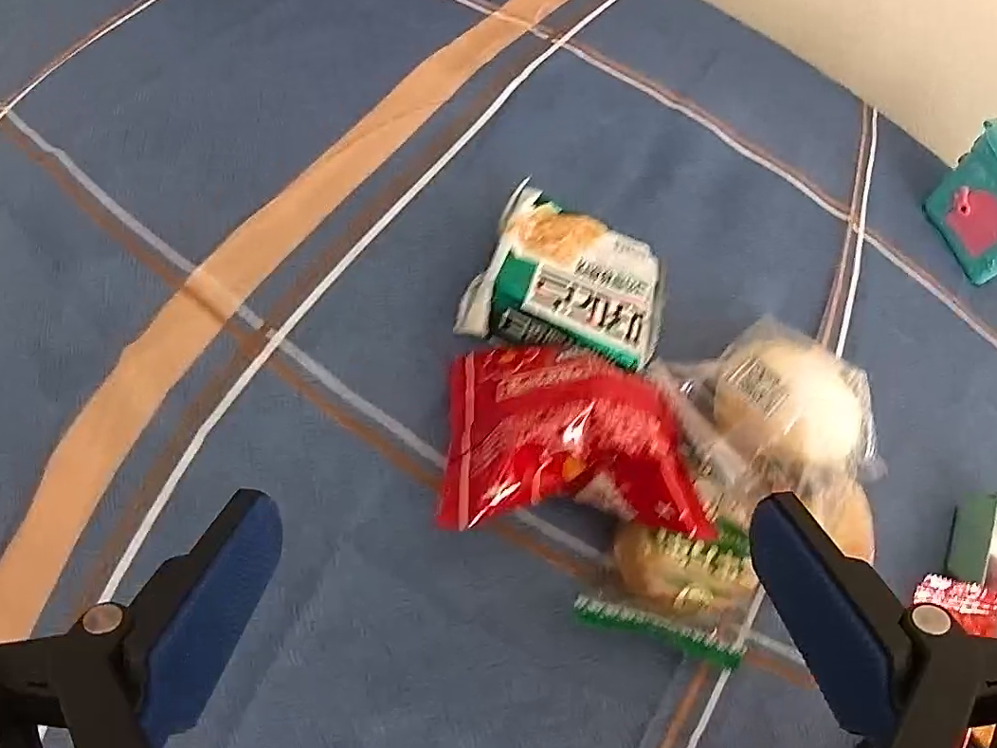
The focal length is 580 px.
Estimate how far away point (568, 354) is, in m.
0.18
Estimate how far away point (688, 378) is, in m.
0.17
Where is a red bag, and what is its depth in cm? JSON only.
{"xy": [542, 419], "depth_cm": 15.4}
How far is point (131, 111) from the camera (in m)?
0.23
